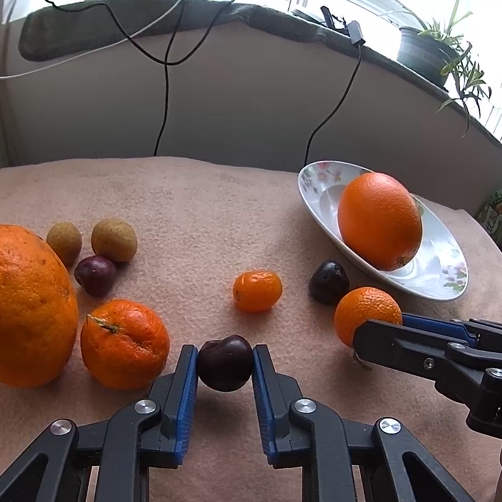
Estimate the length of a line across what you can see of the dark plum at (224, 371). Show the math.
True size ≈ 2.3 cm
Edges: (224, 337), (224, 392)
Size in pixels = 392 − 337 = 55 px
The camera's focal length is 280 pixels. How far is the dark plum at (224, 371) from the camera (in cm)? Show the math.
Depth = focal length × true size ÷ size in pixels = 280 × 2.3 ÷ 55 = 11.7 cm
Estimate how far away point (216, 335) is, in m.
0.15
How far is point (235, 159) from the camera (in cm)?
41.0
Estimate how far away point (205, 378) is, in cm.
11.2
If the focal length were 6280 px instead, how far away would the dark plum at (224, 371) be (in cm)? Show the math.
Depth = focal length × true size ÷ size in pixels = 6280 × 2.3 ÷ 55 = 262.6 cm
